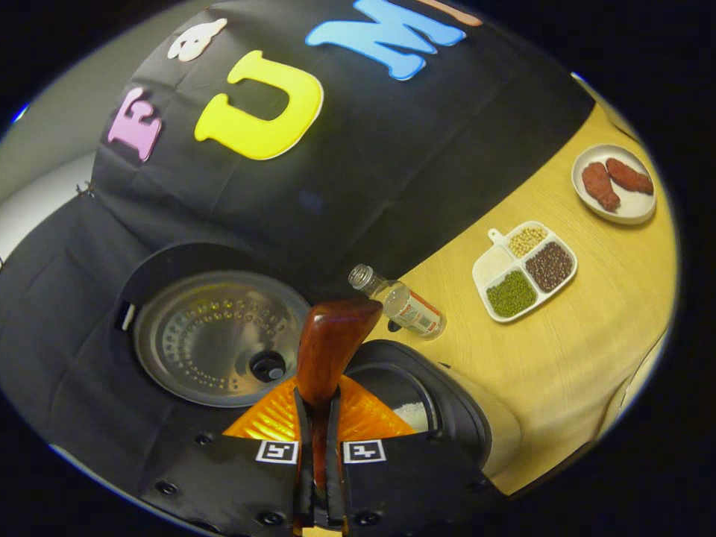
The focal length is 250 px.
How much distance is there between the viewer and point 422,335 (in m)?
0.385

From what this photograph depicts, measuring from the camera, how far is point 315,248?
2.039ft

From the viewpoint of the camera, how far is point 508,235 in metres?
0.374

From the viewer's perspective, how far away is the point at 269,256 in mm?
630

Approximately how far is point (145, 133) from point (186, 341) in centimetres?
76.9

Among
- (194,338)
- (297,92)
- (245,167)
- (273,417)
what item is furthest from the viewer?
(245,167)

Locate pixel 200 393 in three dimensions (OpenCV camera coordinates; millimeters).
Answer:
(-158, 151, 177)

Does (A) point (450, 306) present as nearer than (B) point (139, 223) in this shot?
Yes

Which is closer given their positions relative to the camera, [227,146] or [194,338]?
[194,338]

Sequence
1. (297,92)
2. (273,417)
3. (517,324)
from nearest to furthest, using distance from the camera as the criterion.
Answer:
(273,417) < (517,324) < (297,92)

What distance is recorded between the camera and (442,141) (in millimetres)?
444

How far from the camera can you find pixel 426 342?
1.313 ft

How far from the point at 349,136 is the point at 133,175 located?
27.94 inches

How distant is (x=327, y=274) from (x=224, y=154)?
47.2 cm

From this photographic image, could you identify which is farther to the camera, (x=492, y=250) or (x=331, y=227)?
(x=331, y=227)

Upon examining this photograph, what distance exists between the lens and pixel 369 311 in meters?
0.093

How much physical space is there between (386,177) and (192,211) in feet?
1.762

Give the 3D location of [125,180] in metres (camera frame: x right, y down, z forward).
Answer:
(-0.769, -0.362, 0.466)

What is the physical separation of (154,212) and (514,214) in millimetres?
968

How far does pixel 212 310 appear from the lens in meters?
0.197

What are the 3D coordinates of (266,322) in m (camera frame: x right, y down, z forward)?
(-0.090, 0.062, 0.221)

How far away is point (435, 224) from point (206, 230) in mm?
628

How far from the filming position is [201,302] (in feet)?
0.627
